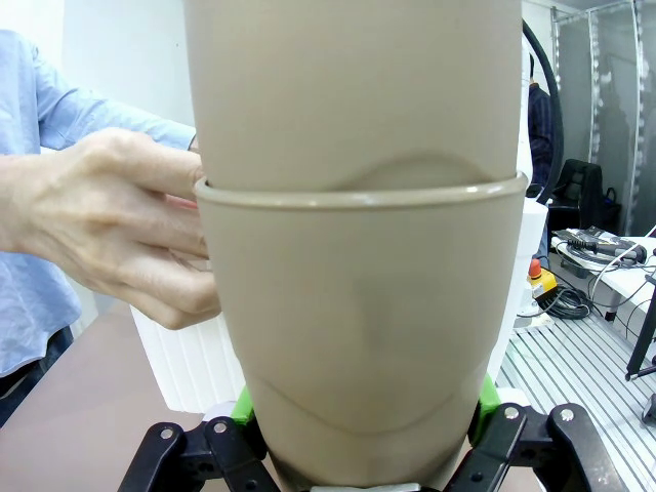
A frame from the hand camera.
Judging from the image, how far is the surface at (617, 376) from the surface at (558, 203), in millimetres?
2263 millimetres.

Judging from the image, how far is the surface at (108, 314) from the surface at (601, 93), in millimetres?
3764 millimetres.

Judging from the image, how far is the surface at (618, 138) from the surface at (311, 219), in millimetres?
3548 millimetres.

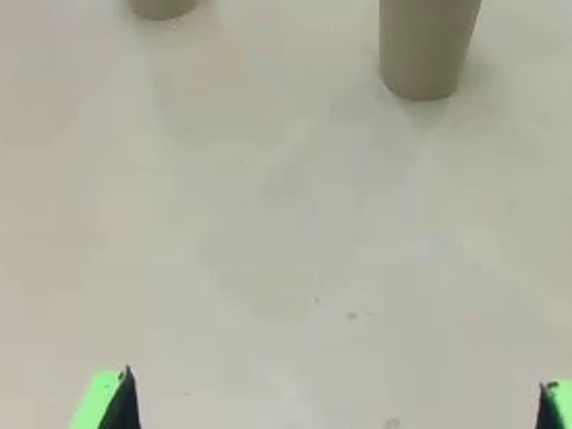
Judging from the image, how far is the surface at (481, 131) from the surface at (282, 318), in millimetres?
216 millimetres.

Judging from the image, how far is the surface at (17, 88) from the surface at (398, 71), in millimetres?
322 millimetres.

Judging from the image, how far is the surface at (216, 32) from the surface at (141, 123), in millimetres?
115 millimetres.

